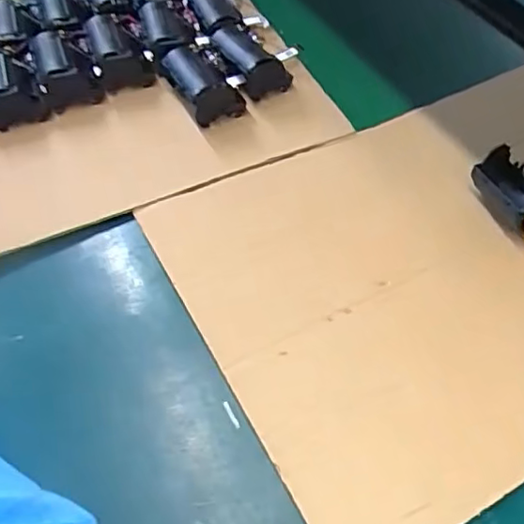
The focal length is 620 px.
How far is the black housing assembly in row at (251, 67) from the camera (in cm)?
59.2
